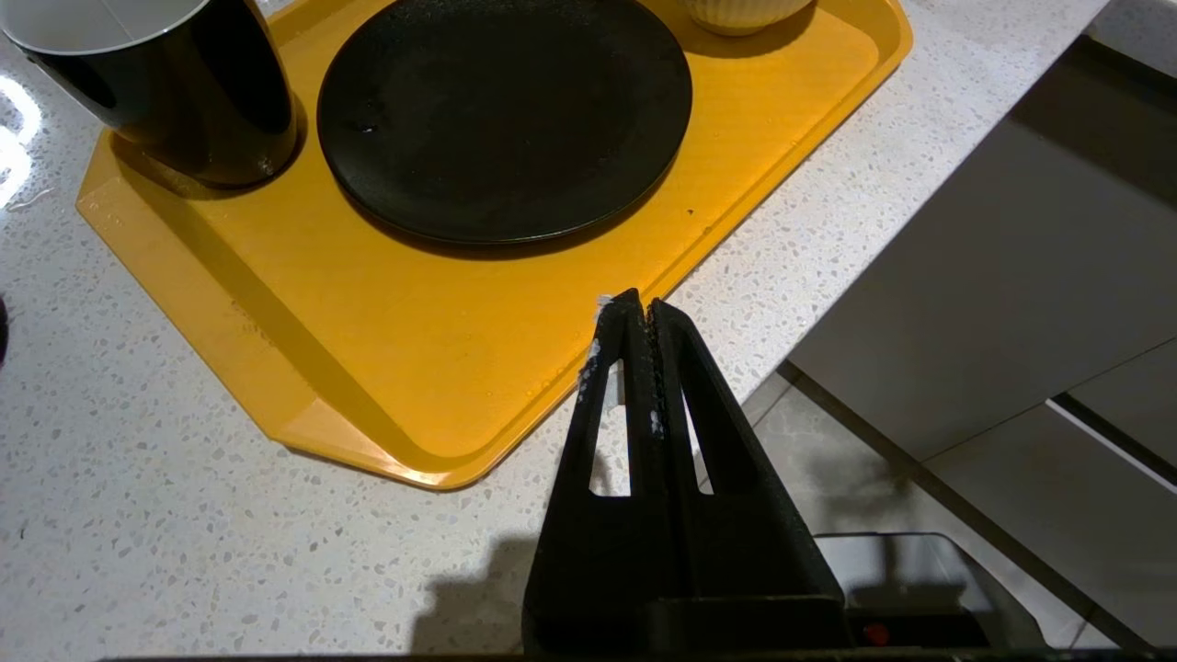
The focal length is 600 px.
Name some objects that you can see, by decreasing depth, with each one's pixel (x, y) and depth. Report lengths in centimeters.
1. black plate: [462, 121]; 34.0 cm
2. yellow tray: [348, 341]; 29.6 cm
3. black mug: [200, 86]; 26.8 cm

